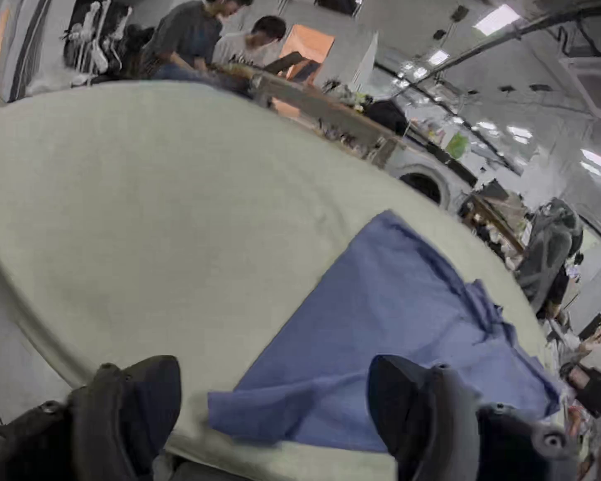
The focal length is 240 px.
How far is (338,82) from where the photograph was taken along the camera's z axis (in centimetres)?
124.1

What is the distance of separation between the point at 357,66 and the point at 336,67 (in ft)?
1.66

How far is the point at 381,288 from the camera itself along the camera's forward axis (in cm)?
27.0

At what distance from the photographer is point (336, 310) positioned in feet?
0.70

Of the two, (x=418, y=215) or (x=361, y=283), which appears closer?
(x=361, y=283)

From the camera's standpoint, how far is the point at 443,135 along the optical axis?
129.4cm

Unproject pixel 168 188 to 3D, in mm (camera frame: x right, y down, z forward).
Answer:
(-145, -60, 232)

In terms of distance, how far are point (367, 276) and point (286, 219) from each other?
0.394 ft

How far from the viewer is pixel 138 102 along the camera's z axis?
418 millimetres

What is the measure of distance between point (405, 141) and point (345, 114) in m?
0.42

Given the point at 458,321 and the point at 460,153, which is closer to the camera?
the point at 458,321

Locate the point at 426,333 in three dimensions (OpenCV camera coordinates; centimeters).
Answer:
(15.6, 10.9, 24.9)

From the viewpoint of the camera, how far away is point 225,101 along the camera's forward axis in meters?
0.75

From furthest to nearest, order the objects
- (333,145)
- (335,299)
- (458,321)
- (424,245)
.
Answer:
(333,145) → (424,245) → (458,321) → (335,299)

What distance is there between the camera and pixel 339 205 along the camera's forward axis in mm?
401

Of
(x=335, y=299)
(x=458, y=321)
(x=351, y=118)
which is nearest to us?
(x=335, y=299)

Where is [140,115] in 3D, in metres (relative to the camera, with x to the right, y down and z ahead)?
(-0.311, -0.258, 0.357)

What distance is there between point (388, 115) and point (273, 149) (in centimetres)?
100.0

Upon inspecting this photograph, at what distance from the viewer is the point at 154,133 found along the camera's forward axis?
1.049ft

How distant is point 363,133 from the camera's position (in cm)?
121.5

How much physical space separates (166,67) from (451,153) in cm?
174.5

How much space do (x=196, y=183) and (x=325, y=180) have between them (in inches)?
10.93

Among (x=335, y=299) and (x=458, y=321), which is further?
(x=458, y=321)
